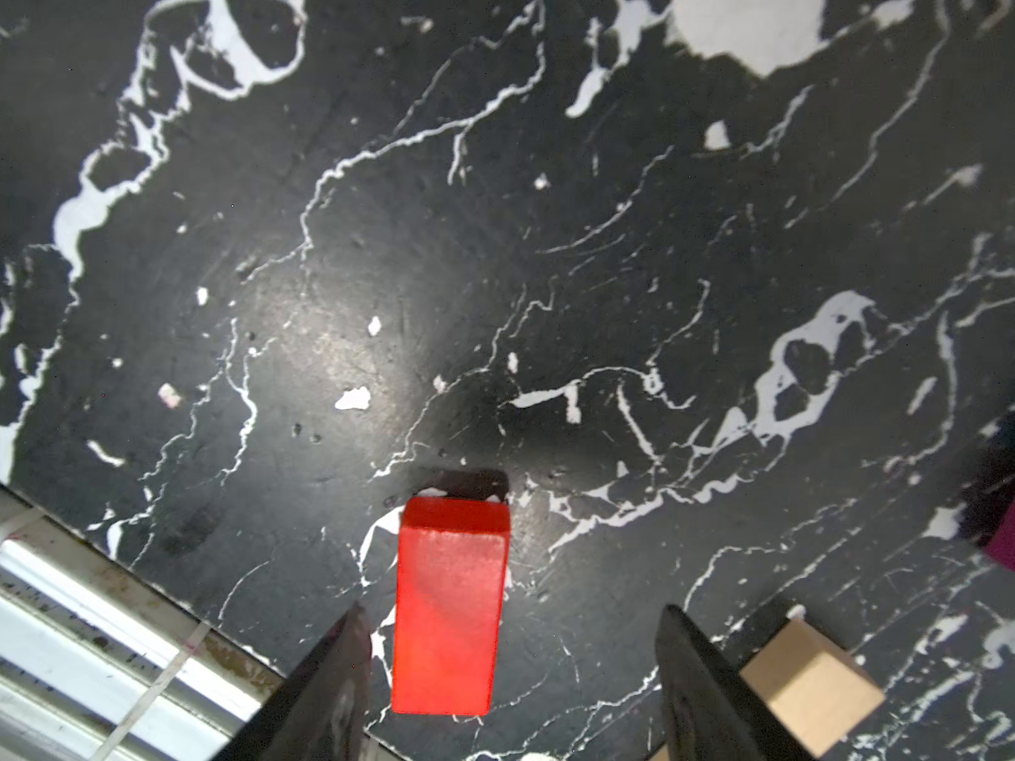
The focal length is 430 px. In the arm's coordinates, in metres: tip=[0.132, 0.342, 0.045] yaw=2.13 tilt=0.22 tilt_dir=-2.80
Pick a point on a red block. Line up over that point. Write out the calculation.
Red block: at (452, 532)
Where the gripper would land: (516, 565)
Offset right in the image ≈ -0.017 m
Offset up in the image ≈ 0.011 m
Image right, in the arm's axes = (cos(yaw), sin(yaw)) = (cos(2.13), sin(2.13)) = (-0.531, 0.848)
Image up, in the arm's axes = (-sin(yaw), cos(yaw)) = (-0.848, -0.531)
Move = offset right · image right + offset up · image up = -0.017 · (-0.531, 0.848) + 0.011 · (-0.848, -0.531) = (0.000, -0.020) m
New position = tip + move = (0.132, 0.342) + (0.000, -0.020) = (0.132, 0.322) m
Length of the move = √(0.000² + (-0.020)²) = 0.02000 m
Lined up before moving (within 0.02 m)? 0.02000 ≥ 0.02, so no
